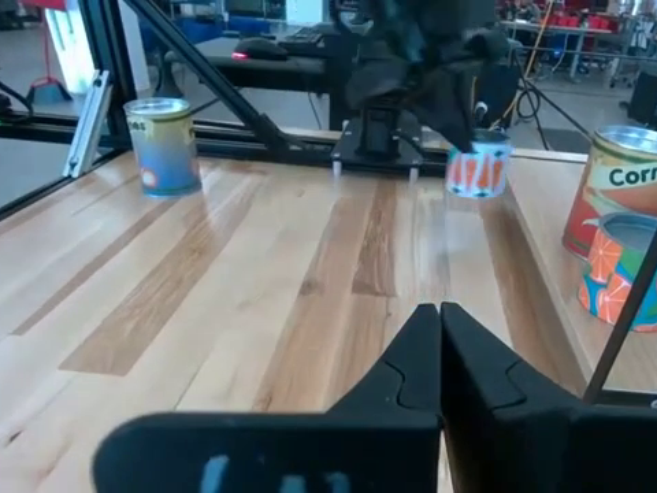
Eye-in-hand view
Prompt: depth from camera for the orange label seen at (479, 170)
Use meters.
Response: 0.484 meters.

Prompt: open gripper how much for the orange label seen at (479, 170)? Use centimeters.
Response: 6.0 centimeters.

